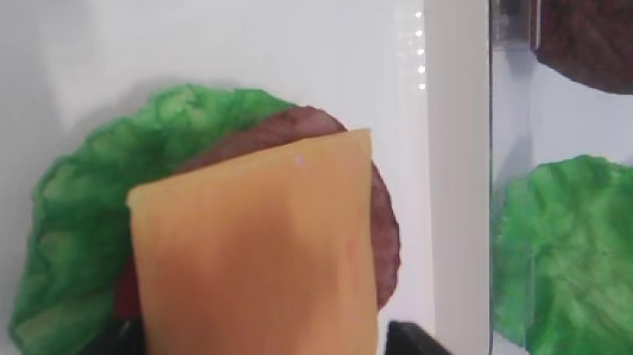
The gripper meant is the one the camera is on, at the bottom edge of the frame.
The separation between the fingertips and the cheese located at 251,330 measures 2 cm.
